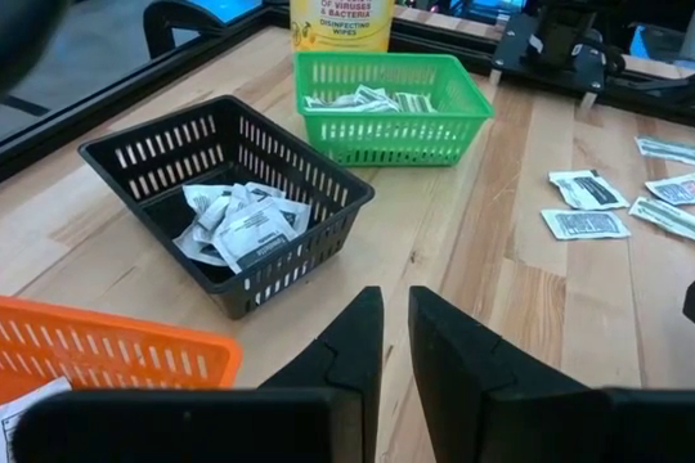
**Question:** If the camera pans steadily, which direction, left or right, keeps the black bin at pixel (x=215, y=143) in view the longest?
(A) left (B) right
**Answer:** A

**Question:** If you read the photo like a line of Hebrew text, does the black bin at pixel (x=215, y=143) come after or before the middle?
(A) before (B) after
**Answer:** B

